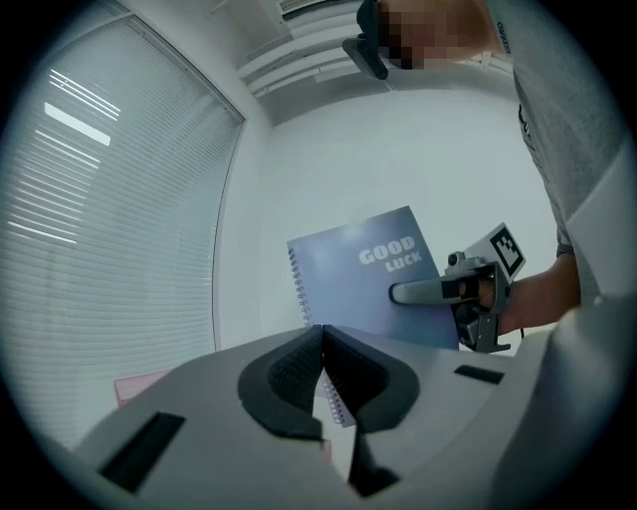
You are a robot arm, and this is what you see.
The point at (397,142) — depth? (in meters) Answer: 0.713 meters
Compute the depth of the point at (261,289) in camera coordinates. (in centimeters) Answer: 82.3 centimeters
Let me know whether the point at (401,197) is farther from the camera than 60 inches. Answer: no
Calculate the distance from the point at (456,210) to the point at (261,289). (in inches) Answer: 43.2 inches
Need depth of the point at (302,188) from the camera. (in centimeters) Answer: 88.8 centimeters
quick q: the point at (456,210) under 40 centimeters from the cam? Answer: no
